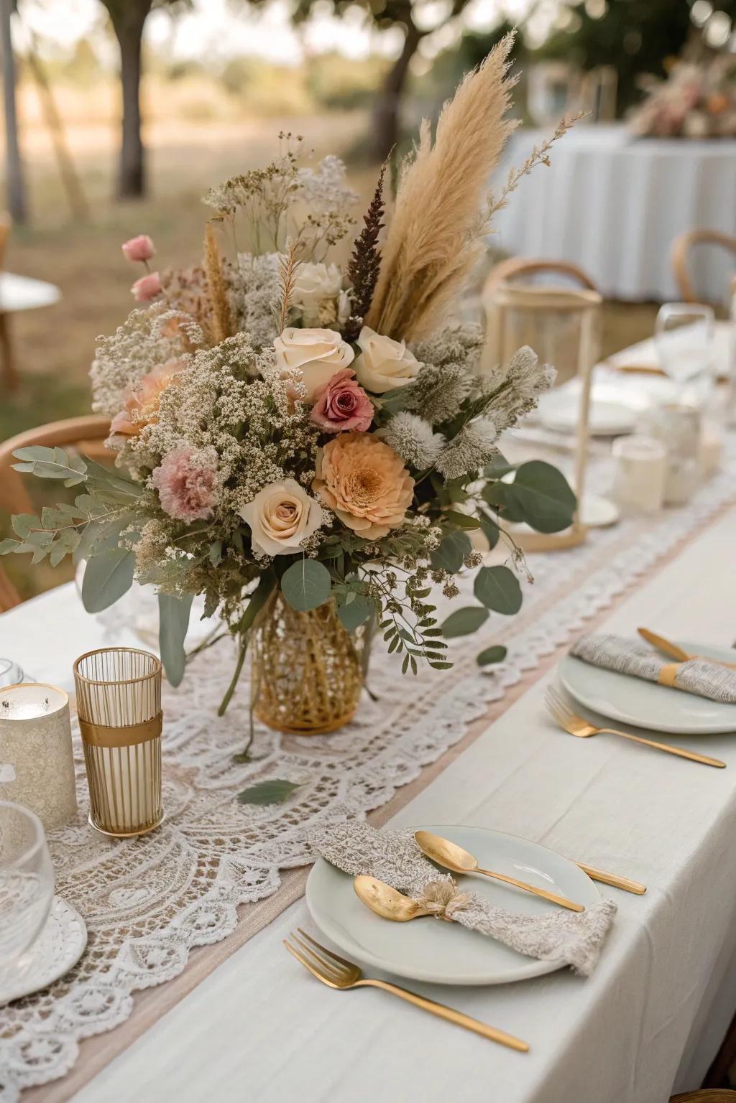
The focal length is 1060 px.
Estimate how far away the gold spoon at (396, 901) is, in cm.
75.6
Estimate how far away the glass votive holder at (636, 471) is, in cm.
164.6
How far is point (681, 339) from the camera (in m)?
1.814
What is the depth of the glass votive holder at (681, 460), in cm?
168.6
